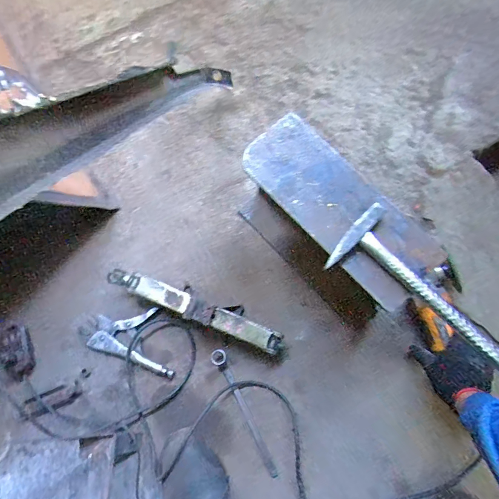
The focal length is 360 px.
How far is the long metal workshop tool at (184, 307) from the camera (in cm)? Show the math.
Edge pixels: (109, 271), (282, 348)
Actual size across the line of sight ≈ 37.0 cm
Size in pixels = sqrt((282 - 109)^2 + (348 - 271)^2) = 189 px
Distance = focal length * actual size / size in pixels = 360 * 37.0 / 189 = 70.5 cm
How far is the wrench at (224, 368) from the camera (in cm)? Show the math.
Edge pixels: (214, 350), (271, 477)
Actual size across the line of sight ≈ 26.7 cm
Size in pixels = sqrt((271 - 214)^2 + (477 - 350)^2) = 139 px
Distance = focal length * actual size / size in pixels = 360 * 26.7 / 139 = 69.2 cm
